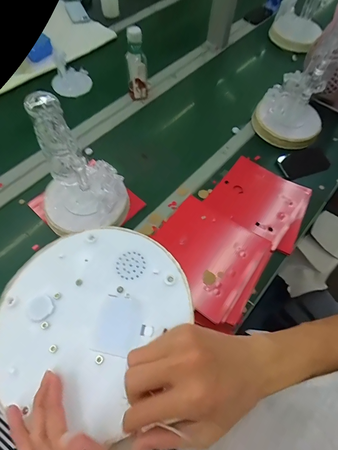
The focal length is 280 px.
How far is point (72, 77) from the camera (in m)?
0.929
